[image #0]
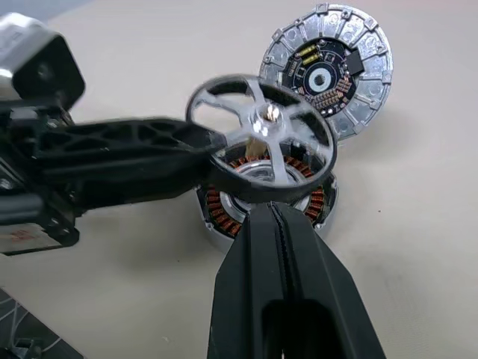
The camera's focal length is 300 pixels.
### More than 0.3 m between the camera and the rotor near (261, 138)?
no

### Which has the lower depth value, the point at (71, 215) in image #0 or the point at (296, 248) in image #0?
Looks like the point at (296, 248) in image #0.

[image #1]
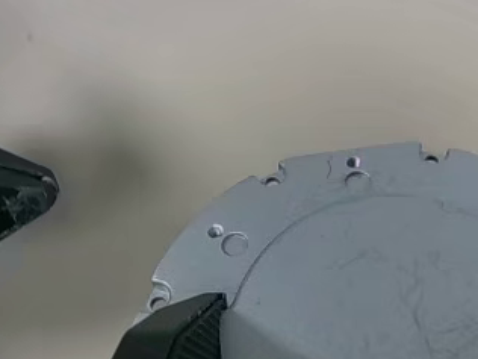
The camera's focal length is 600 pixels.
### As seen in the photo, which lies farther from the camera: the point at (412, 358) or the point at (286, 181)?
Looks like the point at (286, 181).

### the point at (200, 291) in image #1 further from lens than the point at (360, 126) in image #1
no

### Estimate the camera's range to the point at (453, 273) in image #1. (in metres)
About 0.092 m from the camera.

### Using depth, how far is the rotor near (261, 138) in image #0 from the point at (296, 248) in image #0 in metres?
Approximately 0.079 m.

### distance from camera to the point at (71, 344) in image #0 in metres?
I'd estimate 0.161 m.

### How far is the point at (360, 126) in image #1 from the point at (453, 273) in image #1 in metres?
It comes to 0.087 m.

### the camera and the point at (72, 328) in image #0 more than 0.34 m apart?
no

